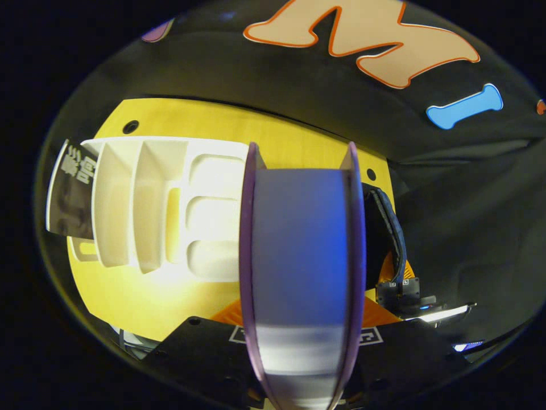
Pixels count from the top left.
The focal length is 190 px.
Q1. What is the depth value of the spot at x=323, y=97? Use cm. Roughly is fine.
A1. 35 cm

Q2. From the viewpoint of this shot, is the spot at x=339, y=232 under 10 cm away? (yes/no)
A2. yes

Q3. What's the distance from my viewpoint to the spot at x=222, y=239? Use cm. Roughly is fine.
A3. 26 cm

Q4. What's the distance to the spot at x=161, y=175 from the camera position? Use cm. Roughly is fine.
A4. 35 cm

